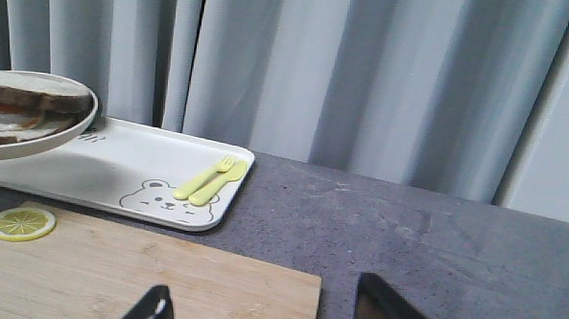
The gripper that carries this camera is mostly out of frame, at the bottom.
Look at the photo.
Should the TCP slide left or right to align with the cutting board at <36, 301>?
Going by the photo, left.
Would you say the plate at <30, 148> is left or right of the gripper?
Left for the plate at <30, 148>.
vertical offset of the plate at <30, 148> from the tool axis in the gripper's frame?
You'd move 2.3 inches down.
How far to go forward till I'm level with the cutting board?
Around 8.9 inches to go.
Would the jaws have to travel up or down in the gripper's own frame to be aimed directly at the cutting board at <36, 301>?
You'd move down.
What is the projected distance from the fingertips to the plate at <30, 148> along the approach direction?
Roughly 13.8 inches ahead of the tips.
